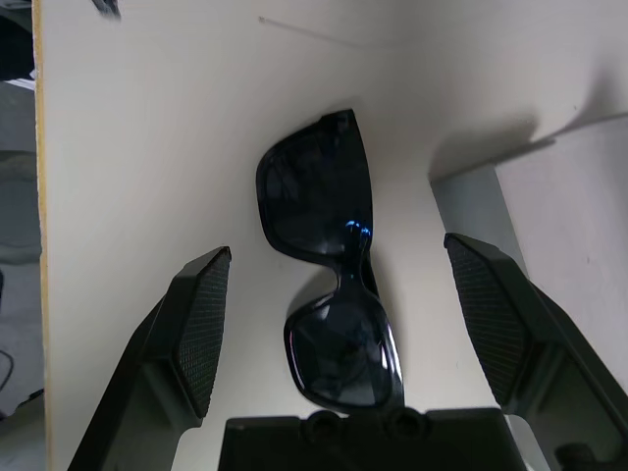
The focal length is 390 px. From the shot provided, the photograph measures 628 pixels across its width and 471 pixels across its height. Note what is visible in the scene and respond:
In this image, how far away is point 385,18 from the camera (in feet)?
0.621

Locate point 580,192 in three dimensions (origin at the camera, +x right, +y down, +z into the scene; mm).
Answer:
(140, -21, 197)

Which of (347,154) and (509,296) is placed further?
(347,154)

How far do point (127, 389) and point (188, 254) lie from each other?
11.8 cm

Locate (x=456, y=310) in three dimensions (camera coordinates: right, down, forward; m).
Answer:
(0.077, 0.039, 0.200)

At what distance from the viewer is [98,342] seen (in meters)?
0.189

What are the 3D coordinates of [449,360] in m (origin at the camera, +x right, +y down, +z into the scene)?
(0.074, 0.066, 0.201)

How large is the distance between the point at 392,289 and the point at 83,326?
0.154m

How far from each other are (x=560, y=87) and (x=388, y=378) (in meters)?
0.172

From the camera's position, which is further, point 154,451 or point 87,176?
point 87,176

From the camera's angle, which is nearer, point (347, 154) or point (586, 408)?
point (586, 408)

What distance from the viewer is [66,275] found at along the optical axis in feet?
0.610

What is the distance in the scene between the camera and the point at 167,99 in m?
0.184

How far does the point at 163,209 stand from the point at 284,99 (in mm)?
79

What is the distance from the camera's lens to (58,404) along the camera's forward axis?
0.619 ft

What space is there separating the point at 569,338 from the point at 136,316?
0.586 feet

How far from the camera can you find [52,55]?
180 millimetres

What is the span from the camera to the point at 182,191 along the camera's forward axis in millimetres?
187

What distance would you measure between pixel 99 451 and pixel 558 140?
22.7cm

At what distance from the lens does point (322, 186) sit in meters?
0.180

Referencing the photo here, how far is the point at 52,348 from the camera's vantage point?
18.7 cm
